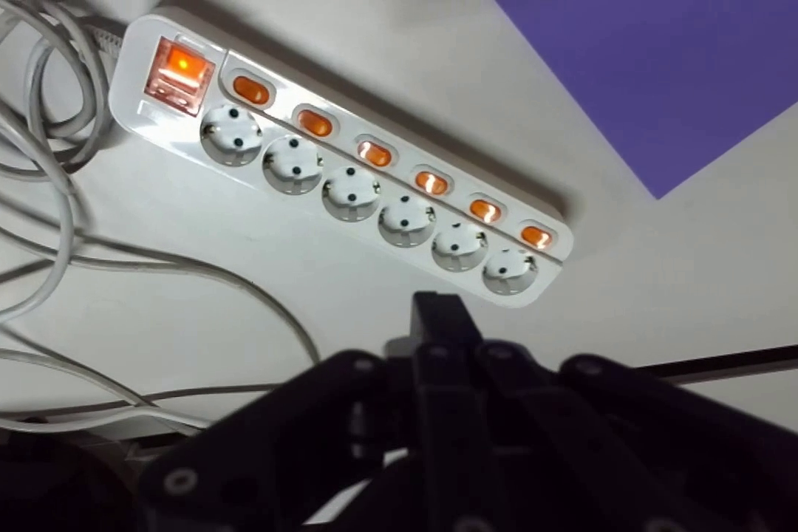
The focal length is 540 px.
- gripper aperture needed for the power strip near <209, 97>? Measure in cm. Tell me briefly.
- Something like 7.9 centimeters.
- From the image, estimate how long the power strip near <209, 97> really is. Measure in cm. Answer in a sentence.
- That's around 31.5 centimeters.
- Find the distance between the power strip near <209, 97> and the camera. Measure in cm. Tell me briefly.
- About 32.2 centimeters from the camera.
